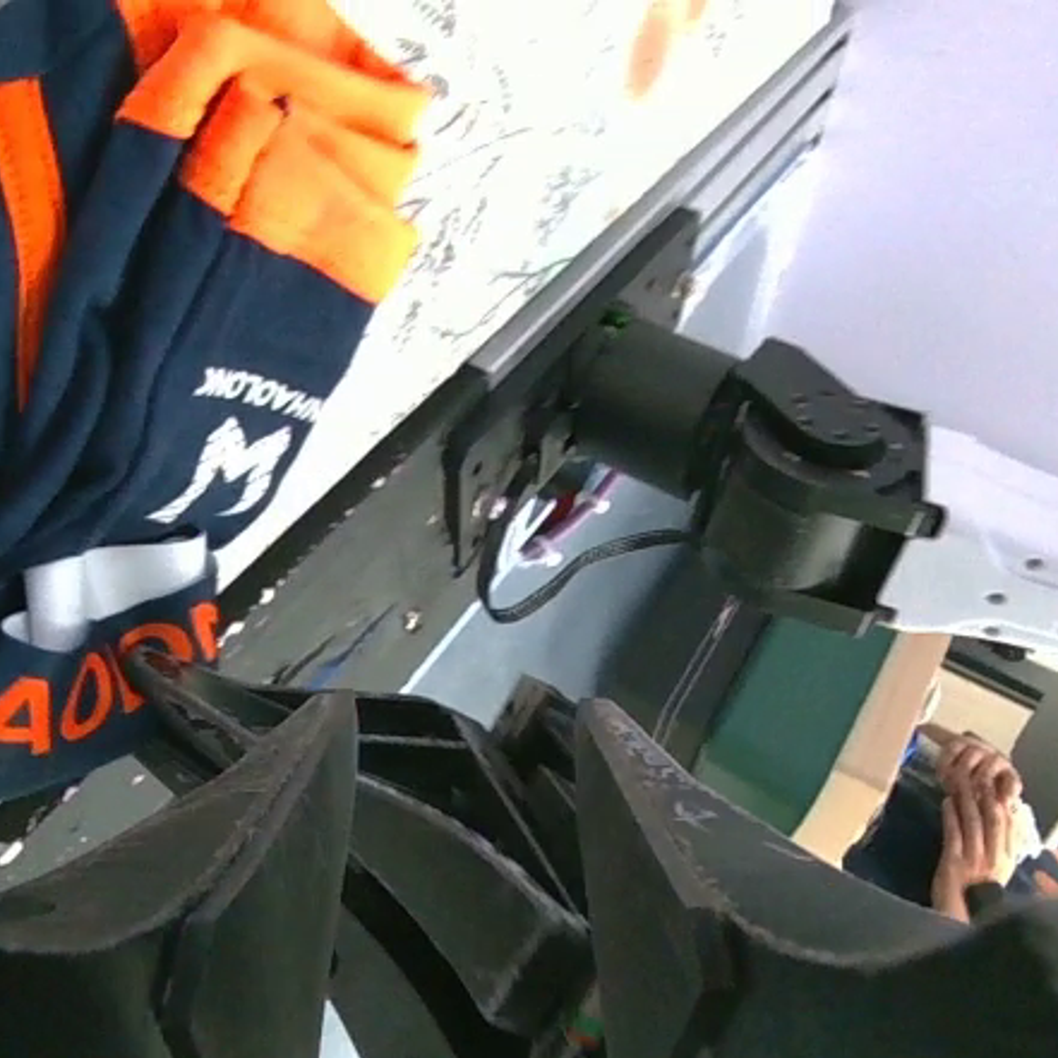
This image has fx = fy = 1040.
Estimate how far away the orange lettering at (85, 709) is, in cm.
21.8
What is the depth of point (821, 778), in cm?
71.2
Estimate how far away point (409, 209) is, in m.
0.290
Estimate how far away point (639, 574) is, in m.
0.731
